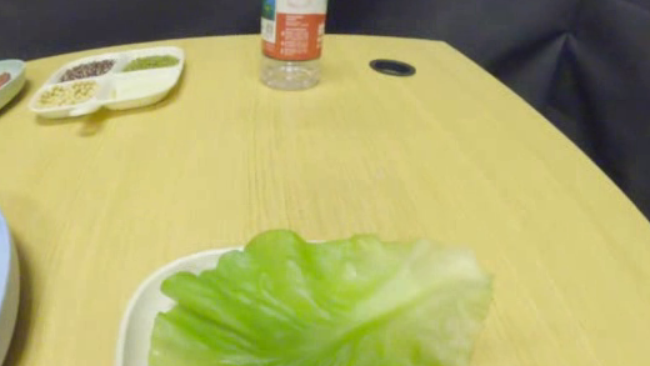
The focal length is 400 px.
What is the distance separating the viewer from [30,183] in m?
0.251

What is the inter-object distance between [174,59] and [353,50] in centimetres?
23.6

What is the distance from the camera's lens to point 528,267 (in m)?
0.217

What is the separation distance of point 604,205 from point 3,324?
42.2 centimetres

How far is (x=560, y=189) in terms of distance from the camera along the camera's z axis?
0.975 ft

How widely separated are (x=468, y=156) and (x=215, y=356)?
0.265 m

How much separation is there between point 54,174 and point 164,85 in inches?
6.09

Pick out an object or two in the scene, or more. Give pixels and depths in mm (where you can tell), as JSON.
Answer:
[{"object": "yellow wooden bench", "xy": [271, 160], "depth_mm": 289}, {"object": "white tray", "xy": [136, 346], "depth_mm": 148}, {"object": "leafy greens", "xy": [309, 329]}]

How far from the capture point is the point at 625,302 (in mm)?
195

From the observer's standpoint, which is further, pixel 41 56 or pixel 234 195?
pixel 41 56

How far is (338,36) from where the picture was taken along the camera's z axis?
57.4cm

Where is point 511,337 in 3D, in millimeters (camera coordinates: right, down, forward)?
(95, 87, 172)

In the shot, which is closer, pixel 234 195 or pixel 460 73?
pixel 234 195

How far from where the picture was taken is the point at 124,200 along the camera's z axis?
241 millimetres

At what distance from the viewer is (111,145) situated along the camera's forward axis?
11.68 inches

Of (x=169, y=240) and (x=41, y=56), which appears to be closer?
(x=169, y=240)

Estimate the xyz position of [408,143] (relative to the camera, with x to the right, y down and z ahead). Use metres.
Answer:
(0.069, -0.039, 0.328)

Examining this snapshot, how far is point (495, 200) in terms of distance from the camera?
0.273 m
